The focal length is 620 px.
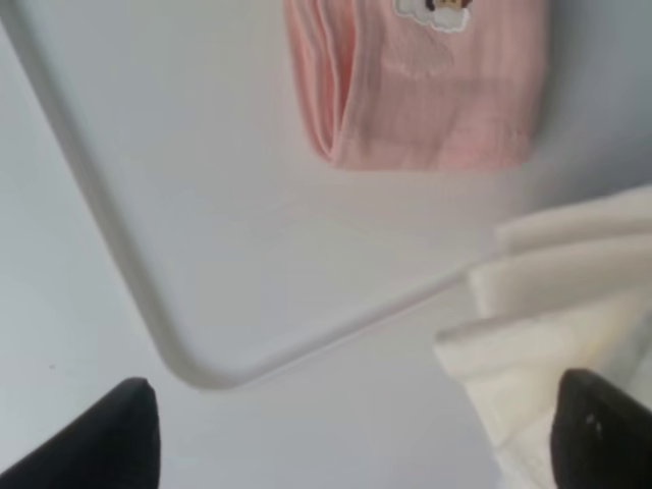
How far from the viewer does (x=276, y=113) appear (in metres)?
0.343

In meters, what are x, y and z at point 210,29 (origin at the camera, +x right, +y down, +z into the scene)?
(-0.062, -0.115, 0.338)

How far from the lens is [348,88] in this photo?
284 mm

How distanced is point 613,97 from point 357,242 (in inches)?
6.88

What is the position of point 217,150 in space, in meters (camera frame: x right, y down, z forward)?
(-0.059, -0.050, 0.340)

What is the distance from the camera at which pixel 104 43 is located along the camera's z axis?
332mm

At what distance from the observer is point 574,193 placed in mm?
365

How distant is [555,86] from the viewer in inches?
14.30

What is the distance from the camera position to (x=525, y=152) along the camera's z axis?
0.307 m

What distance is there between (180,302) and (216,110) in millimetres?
106

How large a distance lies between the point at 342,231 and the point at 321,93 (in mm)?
87

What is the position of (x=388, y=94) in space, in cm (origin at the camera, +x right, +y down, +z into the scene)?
(2.9, -6.8, 28.5)

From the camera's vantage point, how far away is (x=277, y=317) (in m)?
0.345

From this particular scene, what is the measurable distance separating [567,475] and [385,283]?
25.1 centimetres

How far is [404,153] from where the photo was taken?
0.294 m

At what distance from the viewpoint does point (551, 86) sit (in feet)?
1.191

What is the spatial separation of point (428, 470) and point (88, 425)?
0.299m

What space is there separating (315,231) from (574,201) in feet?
0.503
